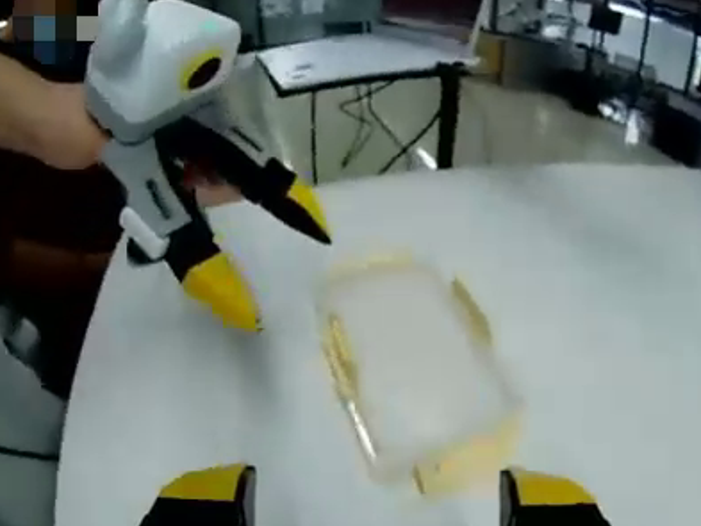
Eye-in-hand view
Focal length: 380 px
Q1. i need the depth for point (x=389, y=425)
Answer in a sentence.
A1. I'd estimate 21.9 centimetres.

Q2. From this vantage point, how far off is the container at pixel (x=411, y=361)? Tell me briefly.
A2. 25.7 centimetres, roughly.

Q3. Next, the distance between the container at pixel (x=411, y=361) and point (x=511, y=113). Tell me briefly.
A3. About 375.5 centimetres.

Q4. Tell me the distance from the viewpoint to point (x=511, y=113). Tell me briefly.
A4. Somewhere near 330.6 centimetres.

Q5. From the camera, how far is point (x=468, y=41)? Tell me briefly.
A5. Depth: 41.6 centimetres.

Q6. In the actual world, point (x=468, y=41) is how far from point (x=61, y=159)? Tell me briefly.
A6. Estimated: 46.0 centimetres.

Q7. Compare the depth of point (x=264, y=366) and point (x=61, y=159). Which is farther? Answer in a sentence.
A7. Point (x=264, y=366) is the more distant one.

